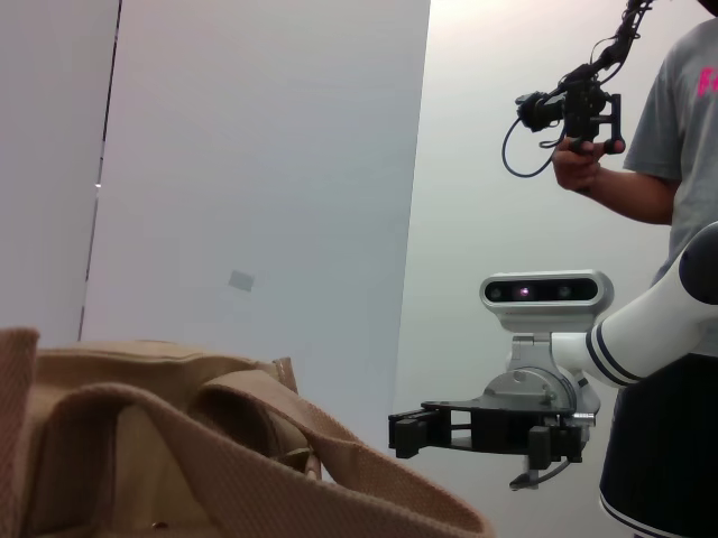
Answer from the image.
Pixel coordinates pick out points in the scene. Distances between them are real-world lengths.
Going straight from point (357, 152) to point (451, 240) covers 76.0 cm.
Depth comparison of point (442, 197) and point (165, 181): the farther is point (442, 197).
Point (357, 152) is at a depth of 86.2 cm.
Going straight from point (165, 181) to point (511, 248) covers 91.4 cm.
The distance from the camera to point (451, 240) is 158.4 cm.
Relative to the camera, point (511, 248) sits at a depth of 156.3 cm.
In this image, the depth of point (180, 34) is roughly 88.8 cm.
